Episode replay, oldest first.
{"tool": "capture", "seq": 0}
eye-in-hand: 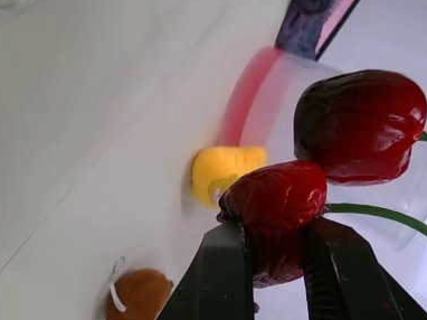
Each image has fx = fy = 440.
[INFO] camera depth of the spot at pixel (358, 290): 0.067 m
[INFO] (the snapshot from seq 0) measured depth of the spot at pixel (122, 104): 0.331 m
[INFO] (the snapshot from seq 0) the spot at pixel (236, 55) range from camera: 0.496 m
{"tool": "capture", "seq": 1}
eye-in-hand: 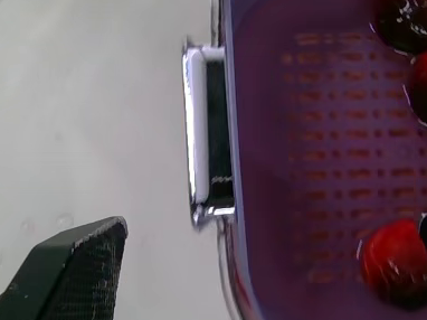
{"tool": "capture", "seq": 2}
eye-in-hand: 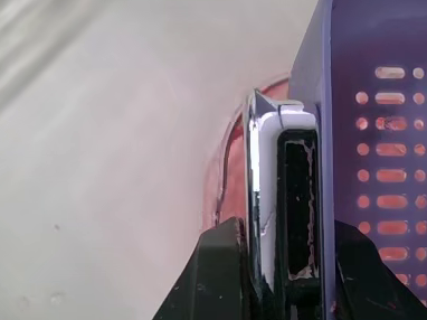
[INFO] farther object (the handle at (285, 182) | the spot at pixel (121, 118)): The spot at pixel (121, 118)
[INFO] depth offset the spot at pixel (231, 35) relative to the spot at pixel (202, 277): 0.182 m
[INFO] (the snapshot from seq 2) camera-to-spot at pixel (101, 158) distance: 0.231 m
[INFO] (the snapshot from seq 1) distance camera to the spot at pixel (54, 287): 0.065 m
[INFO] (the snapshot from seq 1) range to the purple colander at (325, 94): 0.177 m
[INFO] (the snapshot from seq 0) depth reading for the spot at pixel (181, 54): 0.382 m
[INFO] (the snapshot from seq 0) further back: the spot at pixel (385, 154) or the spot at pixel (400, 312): The spot at pixel (385, 154)
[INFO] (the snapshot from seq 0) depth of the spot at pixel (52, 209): 0.303 m
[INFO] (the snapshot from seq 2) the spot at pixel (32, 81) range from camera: 0.232 m
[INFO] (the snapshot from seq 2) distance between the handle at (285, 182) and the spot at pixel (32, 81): 0.198 m
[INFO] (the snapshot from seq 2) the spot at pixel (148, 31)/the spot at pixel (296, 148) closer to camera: The spot at pixel (296, 148)
